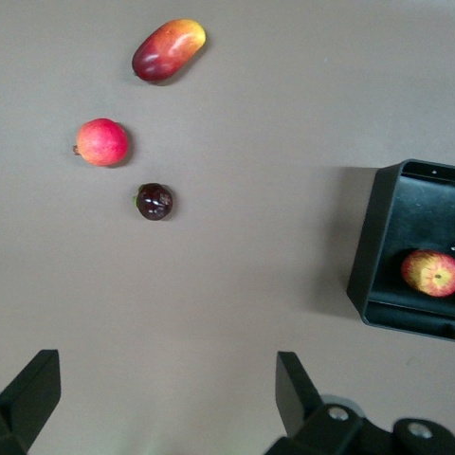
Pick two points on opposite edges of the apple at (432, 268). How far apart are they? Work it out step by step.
Physical size ≈ 6.5 cm
Endpoints: (425, 293), (438, 252)
Size in pixels = √((438 − 425)² + (293 − 252)²) = 43 px
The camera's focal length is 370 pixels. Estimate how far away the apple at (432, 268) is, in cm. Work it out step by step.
Distance from the camera = focal length × physical size / size in pixels = 370 × 6.5 / 43 = 55.9 cm
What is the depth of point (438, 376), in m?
0.639
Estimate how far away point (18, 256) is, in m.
0.676
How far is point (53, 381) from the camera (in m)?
0.146
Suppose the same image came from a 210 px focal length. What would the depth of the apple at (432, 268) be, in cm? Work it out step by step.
Distance from the camera = focal length × physical size / size in pixels = 210 × 6.5 / 43 = 31.7 cm
